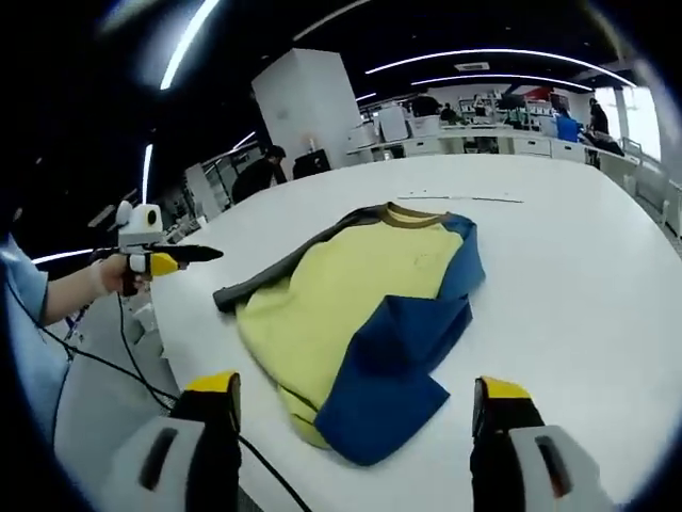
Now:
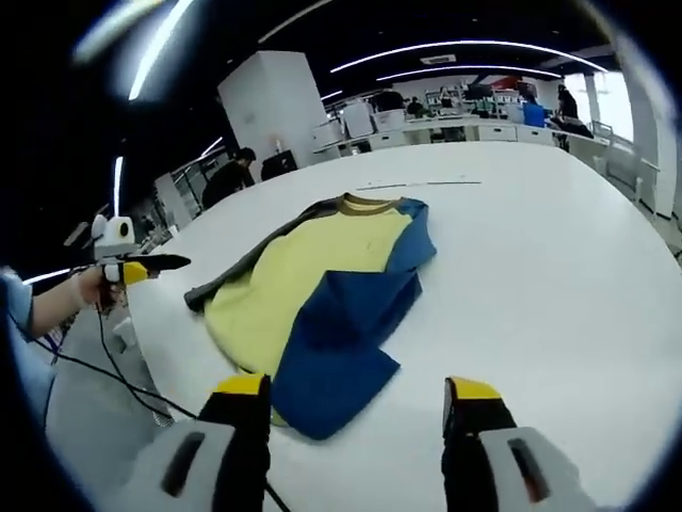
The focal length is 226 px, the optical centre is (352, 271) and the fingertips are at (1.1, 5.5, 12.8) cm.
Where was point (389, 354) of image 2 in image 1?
[440, 383]
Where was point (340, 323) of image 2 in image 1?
[395, 351]
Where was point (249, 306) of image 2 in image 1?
[289, 315]
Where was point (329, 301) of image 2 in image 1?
[387, 328]
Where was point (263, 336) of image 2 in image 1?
[306, 352]
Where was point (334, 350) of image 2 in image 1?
[385, 377]
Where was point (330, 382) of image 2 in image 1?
[382, 410]
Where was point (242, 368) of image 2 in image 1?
[281, 385]
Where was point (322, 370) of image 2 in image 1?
[374, 398]
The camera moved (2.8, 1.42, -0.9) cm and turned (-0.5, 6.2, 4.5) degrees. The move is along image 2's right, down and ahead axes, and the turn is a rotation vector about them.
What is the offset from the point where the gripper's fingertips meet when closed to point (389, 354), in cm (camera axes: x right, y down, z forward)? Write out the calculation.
Same point in image 1: (440, 383)
Lens distortion: too large to triangulate
Depth ≈ 16.5 cm
Right of the camera ≈ 2.9 cm
Down from the camera ≈ 6.4 cm
Offset = (right, down, depth) − fingertips = (2.9, 6.4, 16.5) − (1.1, 5.5, 12.8) = (1.8, 0.9, 3.7) cm
Is that point where the fingertips would close? no
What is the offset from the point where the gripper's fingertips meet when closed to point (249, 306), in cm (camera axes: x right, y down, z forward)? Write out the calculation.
Same point in image 1: (289, 315)
Lens distortion: too large to triangulate
Depth ≈ 24.5 cm
Right of the camera ≈ -12.1 cm
Down from the camera ≈ 4.2 cm
Offset = (right, down, depth) − fingertips = (-12.1, 4.2, 24.5) − (1.1, 5.5, 12.8) = (-13.2, -1.3, 11.7) cm
Is that point where the fingertips would close? no
